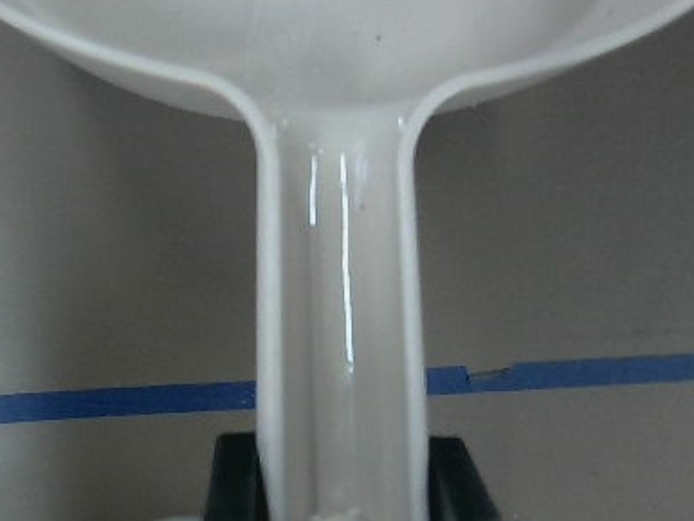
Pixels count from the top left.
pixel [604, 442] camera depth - 29.7 centimetres
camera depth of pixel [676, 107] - 29.5 centimetres
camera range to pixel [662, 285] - 29.7 centimetres
